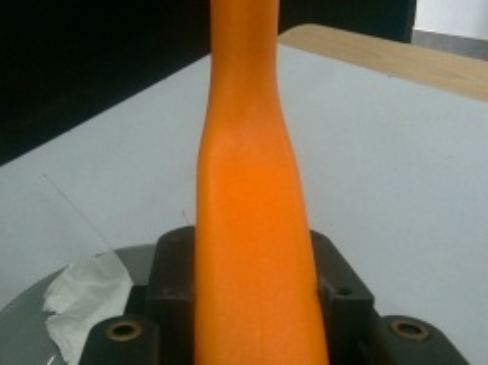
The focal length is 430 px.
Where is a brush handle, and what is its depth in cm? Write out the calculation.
Position in the image: (254, 288)
Endpoints: (194, 238), (309, 237)
Apparent span = √((309 - 194)² + (238 - 237)²) = 115 px
Actual span ≈ 2.3 cm
Distance = focal length · actual span / apparent span = 430 · 2.3 / 115 = 8.6 cm
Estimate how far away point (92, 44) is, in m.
1.008
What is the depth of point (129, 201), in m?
0.342
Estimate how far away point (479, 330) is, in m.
0.217
